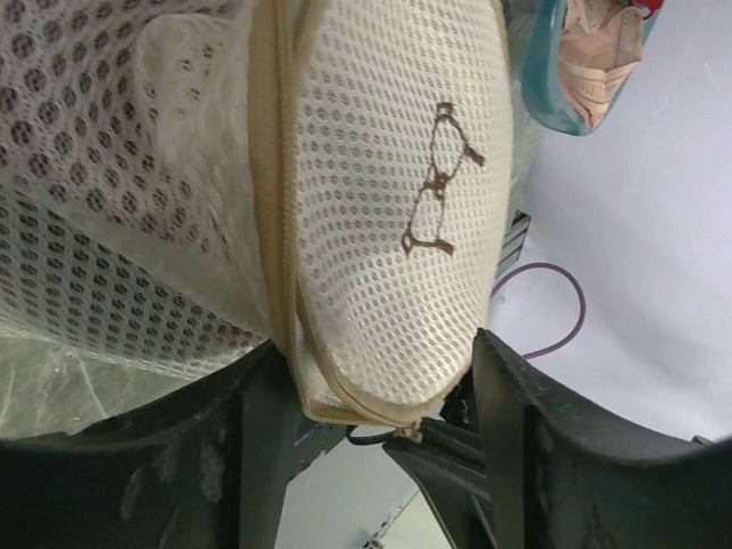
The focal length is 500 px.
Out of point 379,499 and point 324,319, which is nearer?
point 324,319

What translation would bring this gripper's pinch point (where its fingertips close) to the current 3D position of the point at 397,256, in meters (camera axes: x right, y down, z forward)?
(0.003, -0.024, 0.003)

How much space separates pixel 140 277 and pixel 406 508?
919 mm

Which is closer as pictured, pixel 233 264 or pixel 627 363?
pixel 233 264

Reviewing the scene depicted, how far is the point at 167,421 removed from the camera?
80mm

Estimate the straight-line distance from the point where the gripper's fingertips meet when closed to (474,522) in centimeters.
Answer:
10.4

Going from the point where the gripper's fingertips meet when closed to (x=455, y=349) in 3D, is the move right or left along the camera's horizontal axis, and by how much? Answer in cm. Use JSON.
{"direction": "right", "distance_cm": 2.5}

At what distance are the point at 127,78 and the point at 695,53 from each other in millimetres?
565

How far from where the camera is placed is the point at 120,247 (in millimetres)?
113

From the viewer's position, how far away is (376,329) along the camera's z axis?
149 mm

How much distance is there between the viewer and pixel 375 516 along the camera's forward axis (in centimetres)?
76.1

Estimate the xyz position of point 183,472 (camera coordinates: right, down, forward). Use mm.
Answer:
(-24, 27, 69)

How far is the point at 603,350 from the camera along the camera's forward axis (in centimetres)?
67.5

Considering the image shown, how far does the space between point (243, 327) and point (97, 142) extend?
0.05 metres

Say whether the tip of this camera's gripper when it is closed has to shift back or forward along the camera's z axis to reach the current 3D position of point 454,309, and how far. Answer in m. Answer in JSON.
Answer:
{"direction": "forward", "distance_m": 0.025}

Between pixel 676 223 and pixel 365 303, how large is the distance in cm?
54.8

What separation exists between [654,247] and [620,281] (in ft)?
0.22

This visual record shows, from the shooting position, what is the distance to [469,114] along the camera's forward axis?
0.16 meters

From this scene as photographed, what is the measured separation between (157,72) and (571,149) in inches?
23.07

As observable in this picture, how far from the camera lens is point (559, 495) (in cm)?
6.0

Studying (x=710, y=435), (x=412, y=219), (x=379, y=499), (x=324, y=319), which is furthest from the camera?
(x=379, y=499)

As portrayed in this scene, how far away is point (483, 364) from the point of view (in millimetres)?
119

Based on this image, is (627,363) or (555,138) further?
(627,363)

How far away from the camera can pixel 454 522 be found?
0.20 meters

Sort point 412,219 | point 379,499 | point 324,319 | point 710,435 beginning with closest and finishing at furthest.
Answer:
point 324,319 → point 412,219 → point 710,435 → point 379,499

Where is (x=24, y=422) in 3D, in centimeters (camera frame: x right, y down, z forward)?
(-14.7, 6.4, 22.4)

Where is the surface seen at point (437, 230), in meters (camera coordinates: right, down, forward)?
(0.024, -0.015, 0.163)
